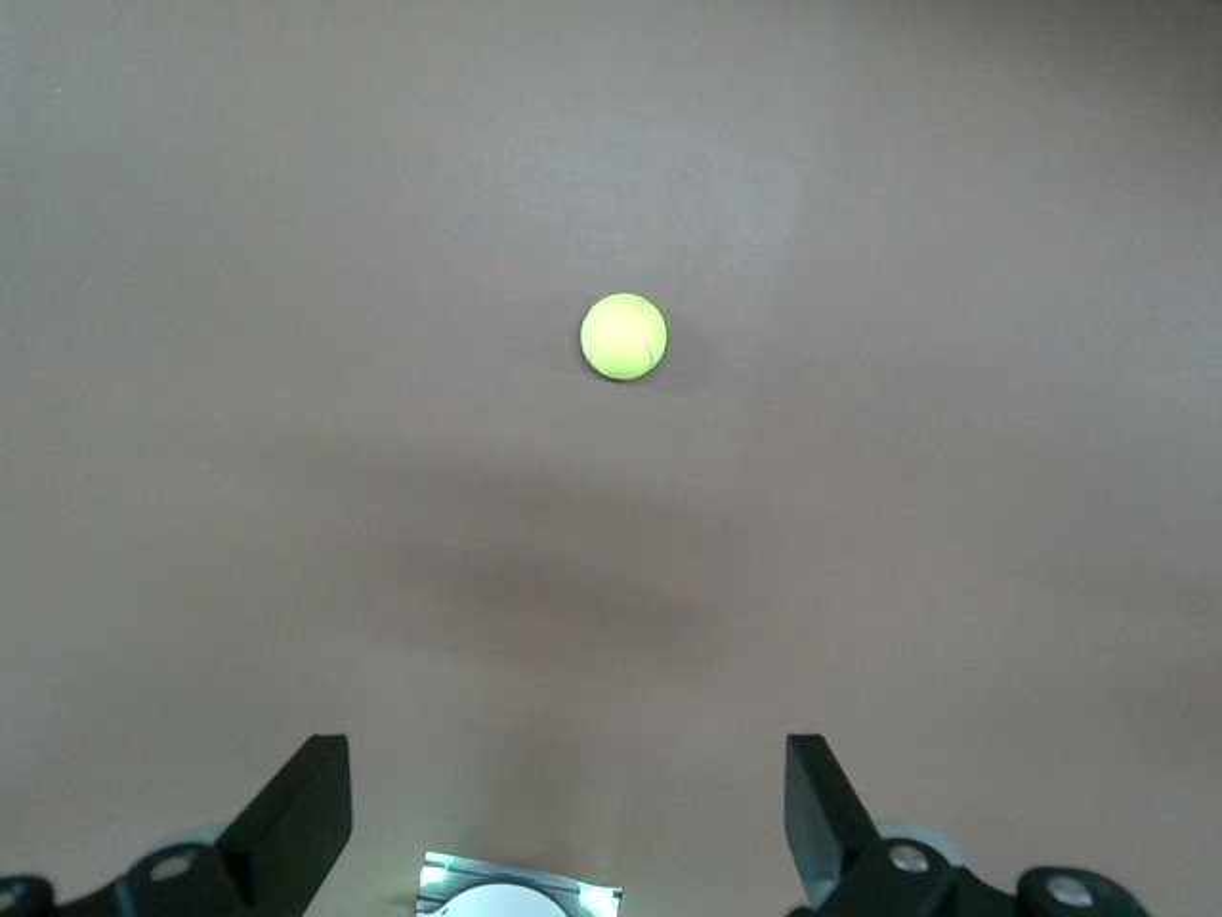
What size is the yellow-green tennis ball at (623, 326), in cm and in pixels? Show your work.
Real span ≈ 6.5 cm
Opposite edges: (623, 293), (623, 379)
Span in pixels = 379 − 293 = 86 px
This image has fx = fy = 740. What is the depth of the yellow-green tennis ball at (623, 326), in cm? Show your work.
Distance from the camera = focal length × real span ÷ span in pixels = 740 × 6.5 ÷ 86 = 55.9 cm
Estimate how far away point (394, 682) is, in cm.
67.2
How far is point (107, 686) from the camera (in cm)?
66.8
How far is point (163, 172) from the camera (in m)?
0.580
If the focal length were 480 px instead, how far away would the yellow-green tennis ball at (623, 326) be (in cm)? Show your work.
Distance from the camera = focal length × real span ÷ span in pixels = 480 × 6.5 ÷ 86 = 36.3 cm
